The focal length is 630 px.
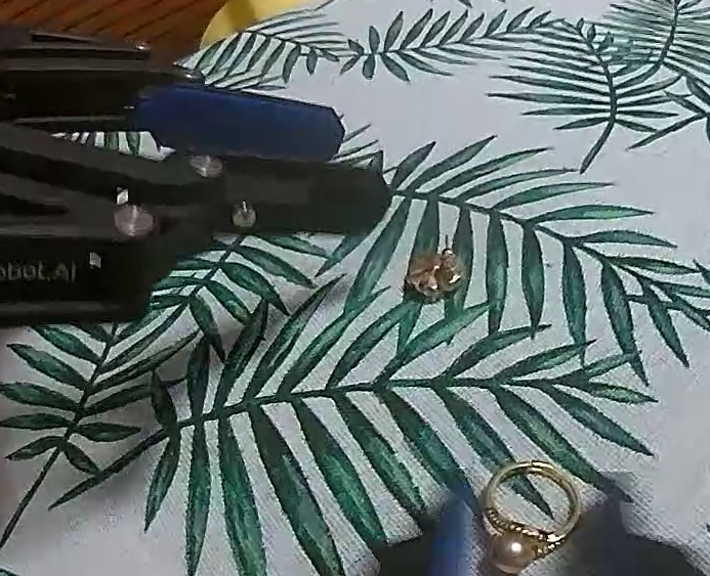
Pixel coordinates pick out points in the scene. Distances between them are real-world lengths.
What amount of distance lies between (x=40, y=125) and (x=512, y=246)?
13.8cm

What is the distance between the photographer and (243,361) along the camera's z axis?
0.168 metres

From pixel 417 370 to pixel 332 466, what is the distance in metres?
0.032

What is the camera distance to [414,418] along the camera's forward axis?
5.70 inches

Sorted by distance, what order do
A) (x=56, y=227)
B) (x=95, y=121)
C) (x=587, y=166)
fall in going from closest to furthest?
(x=56, y=227) → (x=95, y=121) → (x=587, y=166)

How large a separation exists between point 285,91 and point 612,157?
14.5cm

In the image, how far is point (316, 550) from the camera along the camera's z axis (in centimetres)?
12.7

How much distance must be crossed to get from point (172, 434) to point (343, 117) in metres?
0.141

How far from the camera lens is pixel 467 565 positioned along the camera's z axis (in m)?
0.118

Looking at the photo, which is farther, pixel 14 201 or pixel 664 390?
pixel 664 390

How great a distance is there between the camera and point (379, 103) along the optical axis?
245 mm

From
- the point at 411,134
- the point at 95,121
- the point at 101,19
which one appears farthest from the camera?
the point at 101,19

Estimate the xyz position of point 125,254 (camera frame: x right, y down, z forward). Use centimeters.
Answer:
(-3.7, -0.6, 9.5)

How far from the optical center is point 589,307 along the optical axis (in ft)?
0.511

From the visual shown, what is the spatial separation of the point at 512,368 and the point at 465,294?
0.028 meters

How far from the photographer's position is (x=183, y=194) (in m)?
0.114

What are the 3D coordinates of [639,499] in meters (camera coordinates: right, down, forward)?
(0.059, 0.045, 0.118)

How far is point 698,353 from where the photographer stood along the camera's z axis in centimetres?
13.9

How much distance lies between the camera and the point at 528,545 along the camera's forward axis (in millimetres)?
116

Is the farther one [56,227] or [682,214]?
[682,214]

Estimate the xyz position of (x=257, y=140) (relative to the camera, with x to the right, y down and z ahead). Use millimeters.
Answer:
(-29, -42, 177)

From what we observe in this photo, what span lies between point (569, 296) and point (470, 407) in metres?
0.043

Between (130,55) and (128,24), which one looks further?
(128,24)
